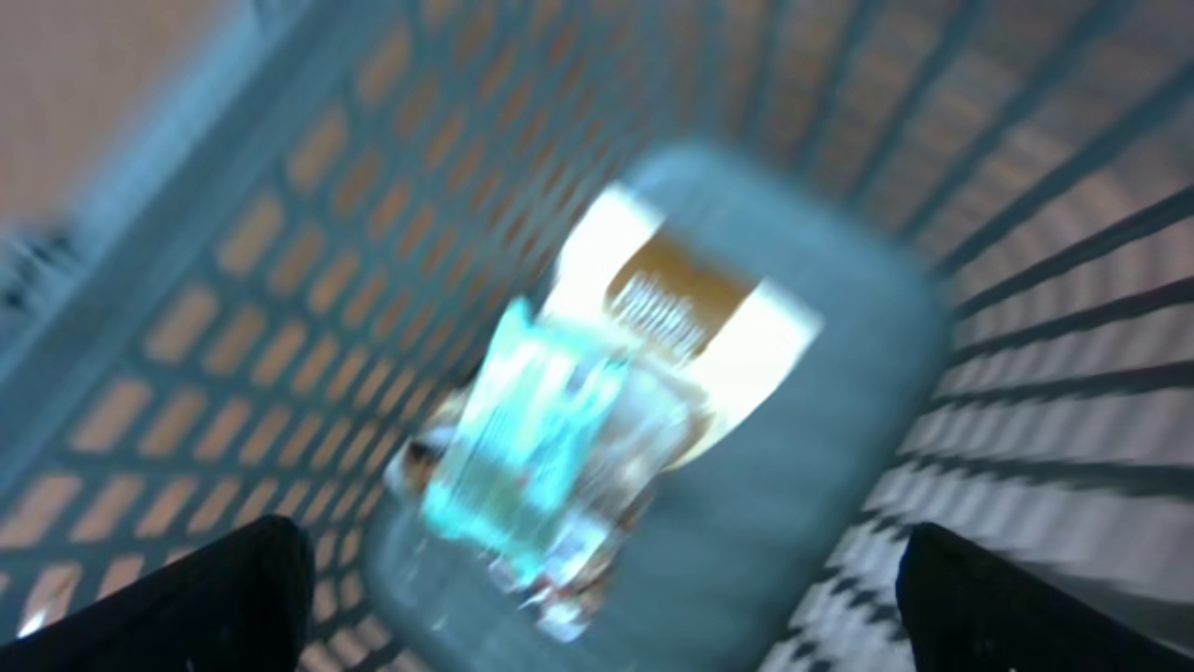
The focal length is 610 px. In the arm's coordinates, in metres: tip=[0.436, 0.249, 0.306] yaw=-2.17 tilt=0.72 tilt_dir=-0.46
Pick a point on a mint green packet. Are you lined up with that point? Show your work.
Mint green packet: at (549, 383)
Going straight down, the gripper lands at: (652, 510)
Error right in the image ≈ -0.054 m
Error up in the image ≈ 0.068 m
Image right, in the arm's axes = (cos(yaw), sin(yaw)) = (cos(-2.17), sin(-2.17)) = (-0.564, -0.826)
Image up, in the arm's axes = (-sin(yaw), cos(yaw)) = (0.826, -0.564)
Move = error right × image right + error up × image up = -0.054 × (-0.564, -0.826) + 0.068 × (0.826, -0.564) = (0.087, 0.006) m
New position = tip + move = (0.436, 0.249) + (0.087, 0.006) = (0.523, 0.255) m
Length of the move = √(0.087² + 0.006²) = 0.087 m
Lined up (within 0.02 m)? 0.087 ≥ 0.02, so no
